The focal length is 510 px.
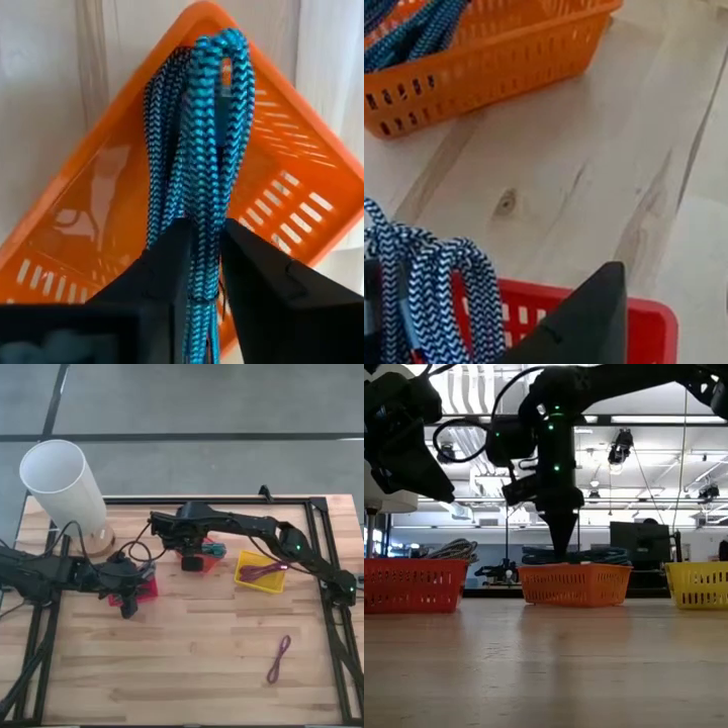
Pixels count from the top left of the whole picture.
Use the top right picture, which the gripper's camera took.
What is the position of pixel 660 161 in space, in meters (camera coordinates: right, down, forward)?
(0.065, -0.012, 0.279)

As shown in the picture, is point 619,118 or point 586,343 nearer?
point 586,343

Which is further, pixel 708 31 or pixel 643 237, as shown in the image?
pixel 708 31

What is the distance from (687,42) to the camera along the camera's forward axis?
1.076ft

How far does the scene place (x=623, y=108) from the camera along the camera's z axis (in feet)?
0.983

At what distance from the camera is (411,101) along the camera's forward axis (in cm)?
27.0

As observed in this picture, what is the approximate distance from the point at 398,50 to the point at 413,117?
3.7 centimetres

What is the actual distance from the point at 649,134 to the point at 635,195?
42 mm

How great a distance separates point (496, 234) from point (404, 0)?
0.538 feet

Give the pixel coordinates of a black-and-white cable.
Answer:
[391, 300]

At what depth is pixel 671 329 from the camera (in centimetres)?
17.2

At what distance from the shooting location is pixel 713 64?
0.318 metres

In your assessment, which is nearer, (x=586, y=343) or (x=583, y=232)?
(x=586, y=343)

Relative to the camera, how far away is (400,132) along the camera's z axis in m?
0.288

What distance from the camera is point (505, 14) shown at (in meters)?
0.337

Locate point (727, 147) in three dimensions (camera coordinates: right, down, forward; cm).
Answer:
(10.7, -2.1, 28.4)

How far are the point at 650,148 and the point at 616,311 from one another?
0.699 ft

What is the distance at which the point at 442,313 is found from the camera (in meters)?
0.157
